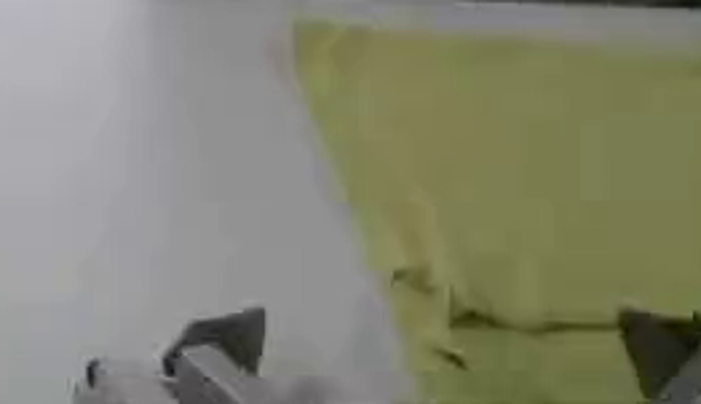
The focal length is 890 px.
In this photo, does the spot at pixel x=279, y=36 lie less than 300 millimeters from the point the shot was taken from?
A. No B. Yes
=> A.
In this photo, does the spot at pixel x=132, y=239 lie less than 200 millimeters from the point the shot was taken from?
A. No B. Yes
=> A.
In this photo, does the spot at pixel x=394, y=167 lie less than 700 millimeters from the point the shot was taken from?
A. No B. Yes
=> B.
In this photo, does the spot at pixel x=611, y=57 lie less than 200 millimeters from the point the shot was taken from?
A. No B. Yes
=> A.
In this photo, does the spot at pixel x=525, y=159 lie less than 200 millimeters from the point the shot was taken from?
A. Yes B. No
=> B.
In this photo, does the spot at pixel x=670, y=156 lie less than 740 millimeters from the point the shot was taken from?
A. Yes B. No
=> A.
